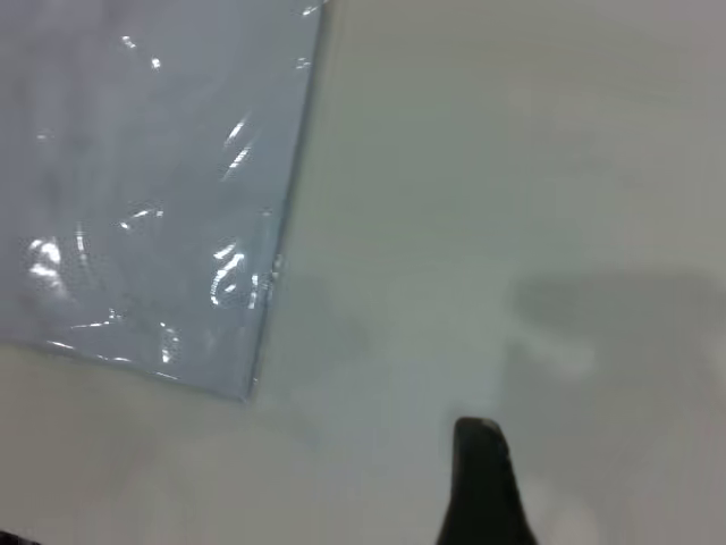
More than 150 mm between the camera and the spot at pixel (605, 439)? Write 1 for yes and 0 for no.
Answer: 1
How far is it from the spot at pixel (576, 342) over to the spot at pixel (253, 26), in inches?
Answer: It comes to 9.3 in.
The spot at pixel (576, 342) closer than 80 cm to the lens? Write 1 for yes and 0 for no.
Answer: 1
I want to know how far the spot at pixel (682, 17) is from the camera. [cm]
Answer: Its depth is about 34.3 cm.
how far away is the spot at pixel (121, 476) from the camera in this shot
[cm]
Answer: The spot at pixel (121, 476) sits about 37.4 cm away.
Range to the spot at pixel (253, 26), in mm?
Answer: 375 mm, roughly.
